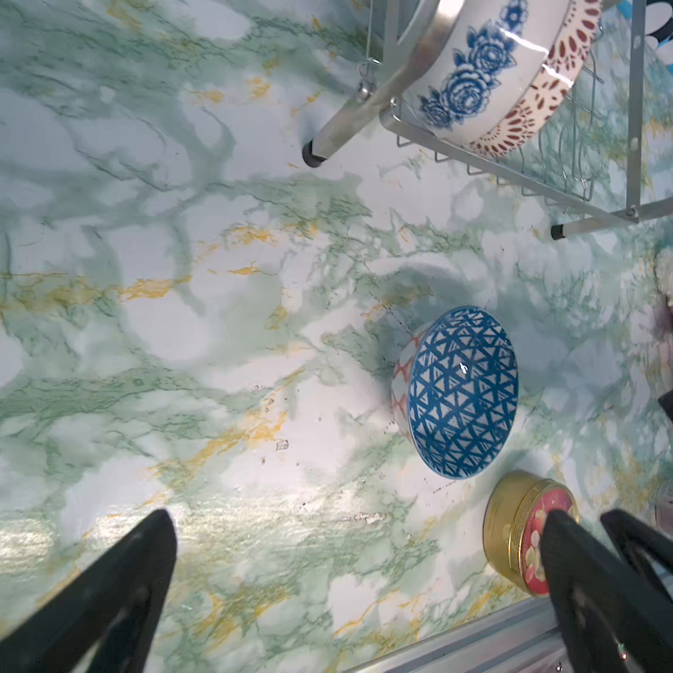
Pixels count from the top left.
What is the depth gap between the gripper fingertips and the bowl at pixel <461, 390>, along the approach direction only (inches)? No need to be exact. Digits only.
8
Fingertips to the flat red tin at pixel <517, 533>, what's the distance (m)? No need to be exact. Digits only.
0.32
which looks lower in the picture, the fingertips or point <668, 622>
point <668, 622>
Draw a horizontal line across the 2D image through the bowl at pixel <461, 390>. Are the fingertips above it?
no
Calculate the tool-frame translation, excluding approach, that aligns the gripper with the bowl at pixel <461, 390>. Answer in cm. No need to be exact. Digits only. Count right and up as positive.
[10, -12]
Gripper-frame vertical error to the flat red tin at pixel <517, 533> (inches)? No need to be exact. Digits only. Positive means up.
-9
